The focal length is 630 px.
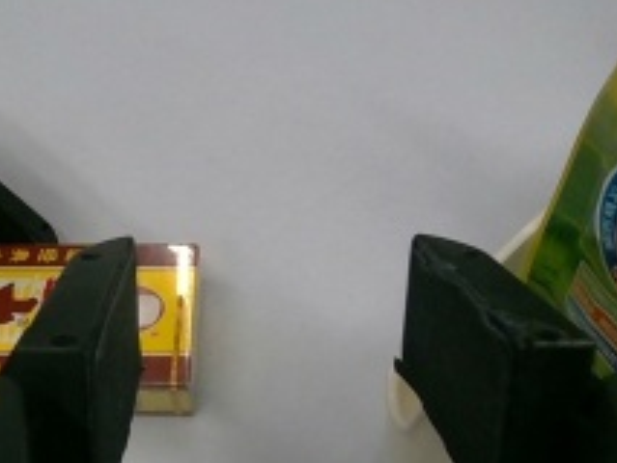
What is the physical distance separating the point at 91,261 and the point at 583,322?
0.152m

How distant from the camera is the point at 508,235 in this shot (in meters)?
0.278

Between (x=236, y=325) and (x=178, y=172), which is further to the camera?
(x=178, y=172)

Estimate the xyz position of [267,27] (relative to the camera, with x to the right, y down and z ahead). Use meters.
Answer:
(-0.025, -0.119, 0.367)

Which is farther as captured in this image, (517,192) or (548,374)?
(517,192)

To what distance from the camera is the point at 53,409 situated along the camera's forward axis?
0.224 ft

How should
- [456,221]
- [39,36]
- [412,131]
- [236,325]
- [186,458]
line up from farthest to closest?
[39,36]
[412,131]
[456,221]
[236,325]
[186,458]

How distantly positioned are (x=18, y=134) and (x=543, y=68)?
0.276 metres

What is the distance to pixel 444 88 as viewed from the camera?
340mm

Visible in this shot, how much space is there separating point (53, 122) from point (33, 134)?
0.012 metres

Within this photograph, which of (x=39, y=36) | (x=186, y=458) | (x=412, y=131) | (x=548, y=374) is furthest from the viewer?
(x=39, y=36)

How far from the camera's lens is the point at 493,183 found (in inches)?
11.73

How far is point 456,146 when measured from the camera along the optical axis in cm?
31.2

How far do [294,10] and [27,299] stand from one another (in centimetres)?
24.6

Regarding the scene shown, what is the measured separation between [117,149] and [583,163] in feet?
0.668

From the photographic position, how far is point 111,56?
13.50 inches

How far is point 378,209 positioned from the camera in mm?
283

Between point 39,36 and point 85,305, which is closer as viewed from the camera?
point 85,305

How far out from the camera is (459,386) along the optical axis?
88 millimetres

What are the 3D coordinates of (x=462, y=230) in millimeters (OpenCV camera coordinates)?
(64, -1, 279)

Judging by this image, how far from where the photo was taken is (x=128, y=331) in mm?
89

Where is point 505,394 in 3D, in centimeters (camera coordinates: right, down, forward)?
(2.2, 1.9, 7.7)

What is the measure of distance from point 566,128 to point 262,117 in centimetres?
14.7
